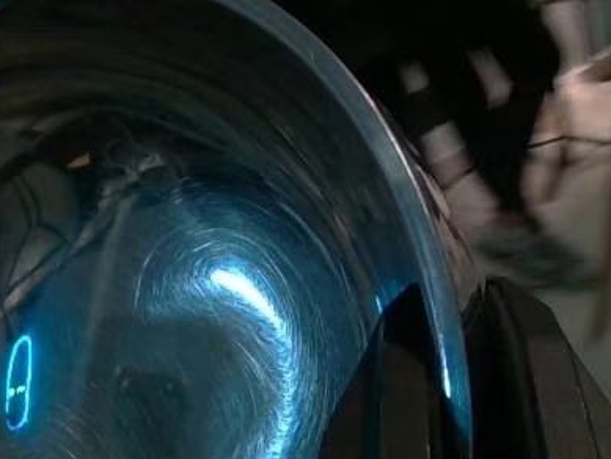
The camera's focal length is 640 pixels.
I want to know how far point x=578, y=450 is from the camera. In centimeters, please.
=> Around 6.5cm.
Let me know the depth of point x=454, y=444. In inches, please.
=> The camera is 2.9in from point x=454, y=444.
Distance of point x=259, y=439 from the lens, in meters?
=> I'd say 0.123m.
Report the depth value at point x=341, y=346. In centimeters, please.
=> It's about 11.6cm away.
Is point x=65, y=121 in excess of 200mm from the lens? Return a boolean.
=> False
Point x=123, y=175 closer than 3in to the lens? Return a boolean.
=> False
